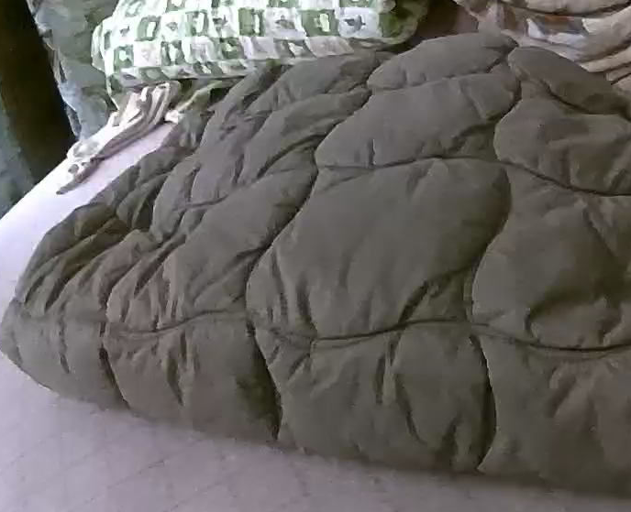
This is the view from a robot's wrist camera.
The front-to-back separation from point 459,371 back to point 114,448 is 107 mm.
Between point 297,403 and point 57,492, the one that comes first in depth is point 297,403.
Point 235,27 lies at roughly 683 mm from the camera.
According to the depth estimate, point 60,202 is 689 mm from the camera.
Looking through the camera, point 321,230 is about 261 mm away.
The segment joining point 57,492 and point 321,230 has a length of 223 mm.
